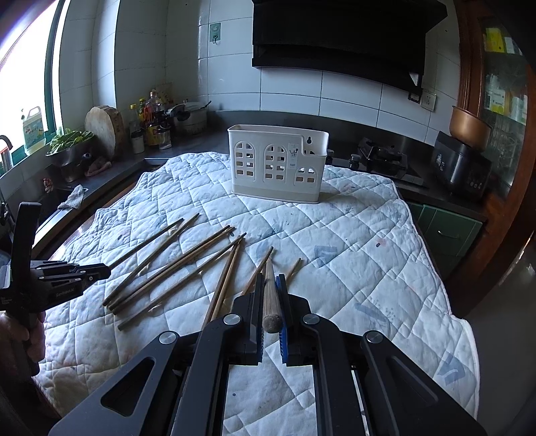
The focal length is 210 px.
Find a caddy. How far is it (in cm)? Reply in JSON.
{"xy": [278, 164], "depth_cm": 38.2}
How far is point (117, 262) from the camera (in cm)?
27.0
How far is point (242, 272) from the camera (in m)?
0.277
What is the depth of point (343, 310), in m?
0.230
